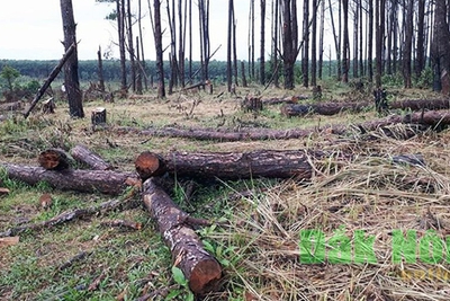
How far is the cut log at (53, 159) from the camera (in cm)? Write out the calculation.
Edges: (38, 159), (68, 159)
Actual size: about 27.8 cm
Size in pixels = 68 - 38 = 30 px
Focal length: about 420 px
Distance from the camera = focal length * actual size / size in pixels = 420 * 27.8 / 30 = 389.2 cm
